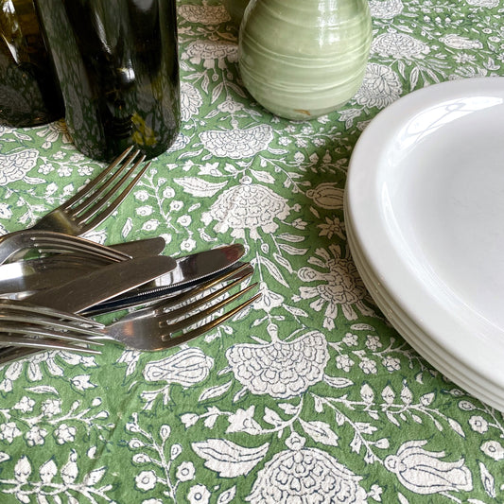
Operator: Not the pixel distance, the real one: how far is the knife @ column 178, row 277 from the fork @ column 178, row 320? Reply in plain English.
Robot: Straight-line distance, the knife @ column 178, row 277 to the fork @ column 178, row 320: 2.3 centimeters.
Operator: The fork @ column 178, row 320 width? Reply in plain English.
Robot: In reality, the fork @ column 178, row 320 is 2.3 centimeters wide.
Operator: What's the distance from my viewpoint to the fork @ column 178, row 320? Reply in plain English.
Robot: In camera coordinates, the fork @ column 178, row 320 has a depth of 43.3 centimeters.
